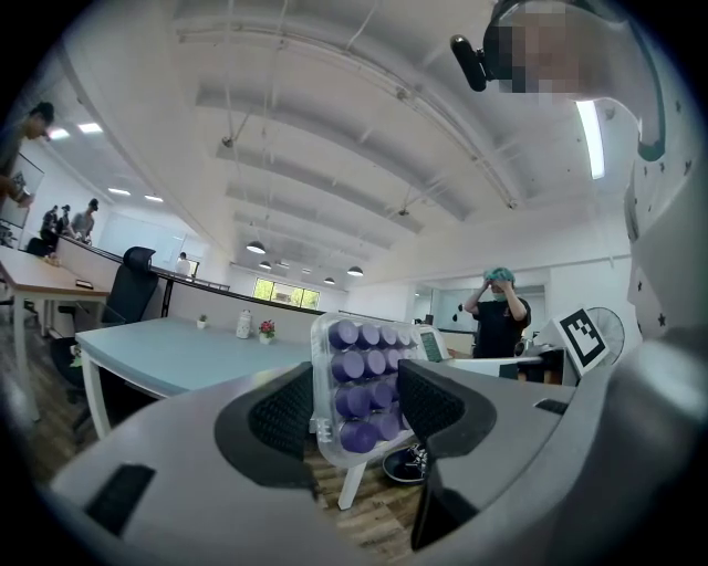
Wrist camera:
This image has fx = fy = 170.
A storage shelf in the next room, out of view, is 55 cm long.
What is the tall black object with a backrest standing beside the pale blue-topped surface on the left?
It is an office chair.
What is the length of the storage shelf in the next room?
The storage shelf is 55 cm long.
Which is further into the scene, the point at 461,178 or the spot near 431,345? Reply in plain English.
The point at 461,178, I'd say.
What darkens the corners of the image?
Heavy fisheye vignetting
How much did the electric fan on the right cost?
Can't tell from the photo
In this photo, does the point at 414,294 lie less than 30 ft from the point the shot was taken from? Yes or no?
yes
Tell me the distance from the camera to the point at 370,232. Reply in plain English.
Around 17.2 ft.
